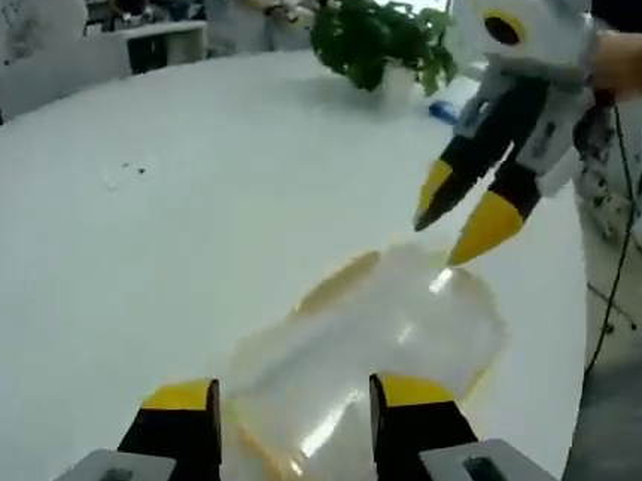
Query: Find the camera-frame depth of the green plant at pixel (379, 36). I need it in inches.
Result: 21.9 in
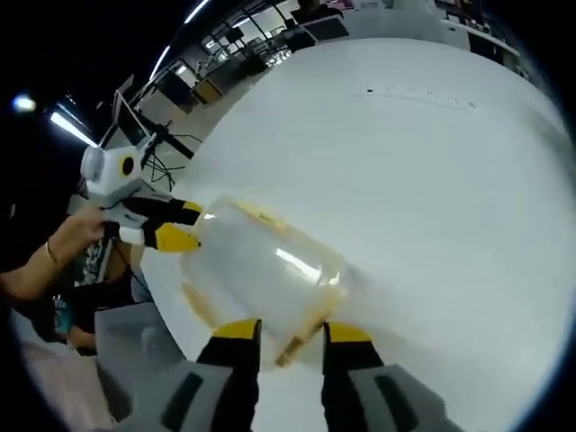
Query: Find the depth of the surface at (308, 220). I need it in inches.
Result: 9.1 in
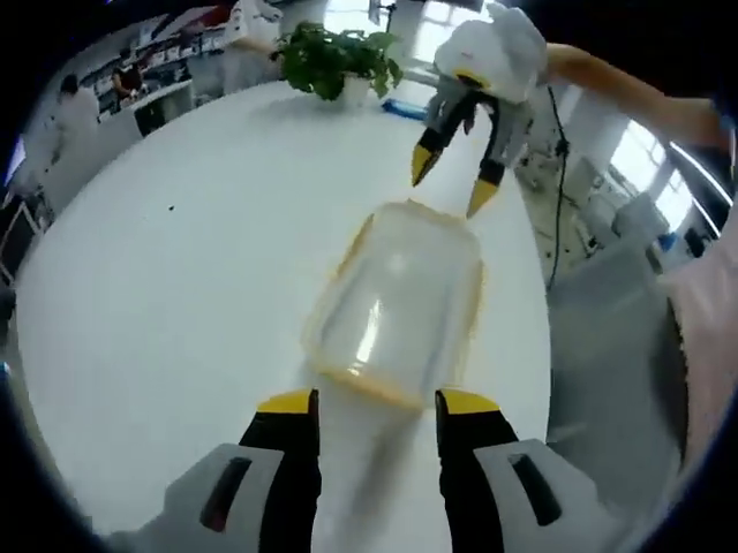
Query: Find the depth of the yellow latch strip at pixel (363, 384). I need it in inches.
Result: 7.8 in
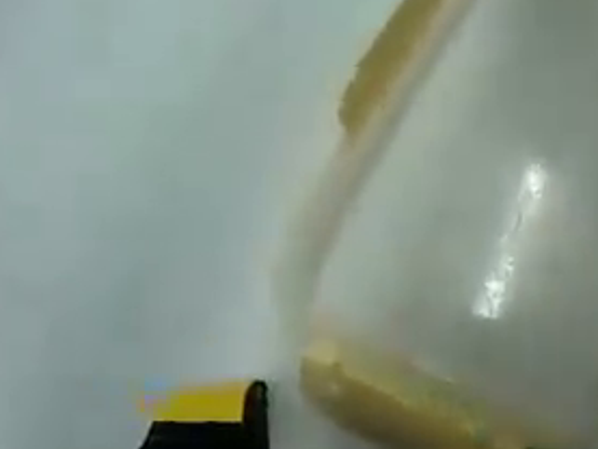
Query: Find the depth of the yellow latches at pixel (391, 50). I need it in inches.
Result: 6.2 in
